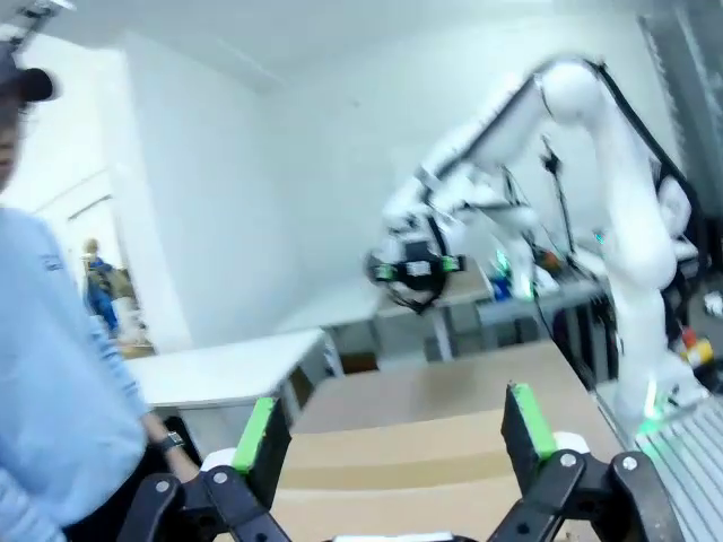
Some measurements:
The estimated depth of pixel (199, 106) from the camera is 2540 millimetres.
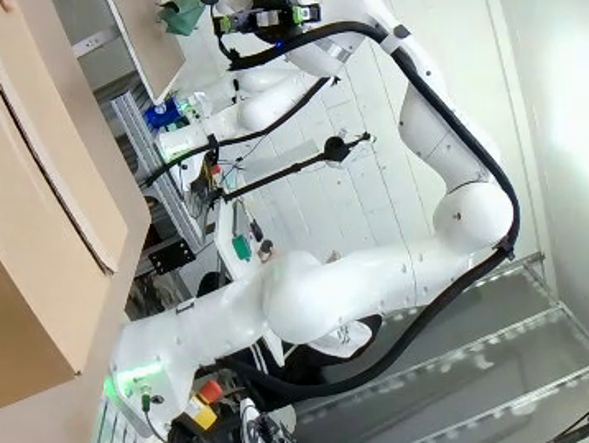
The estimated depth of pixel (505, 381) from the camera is 3641 millimetres.
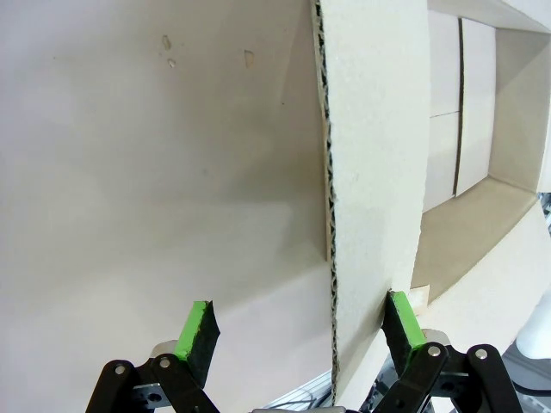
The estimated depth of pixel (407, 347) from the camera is 108 millimetres.
